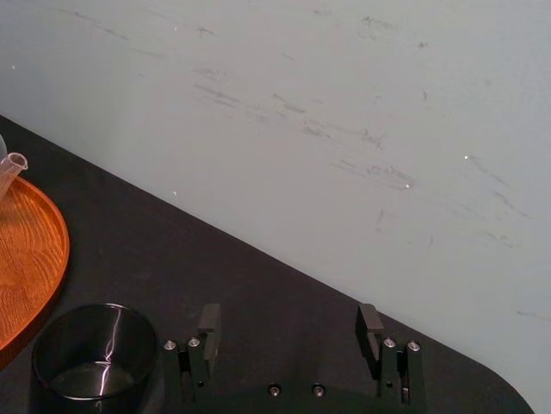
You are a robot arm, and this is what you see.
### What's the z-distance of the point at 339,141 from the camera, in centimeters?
37.7 cm

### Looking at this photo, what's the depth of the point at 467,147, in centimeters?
34.2 cm

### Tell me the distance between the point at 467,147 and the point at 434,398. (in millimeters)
253 mm

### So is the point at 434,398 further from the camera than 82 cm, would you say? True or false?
false

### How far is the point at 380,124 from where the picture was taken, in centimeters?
35.8 cm

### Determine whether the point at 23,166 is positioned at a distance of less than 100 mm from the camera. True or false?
false

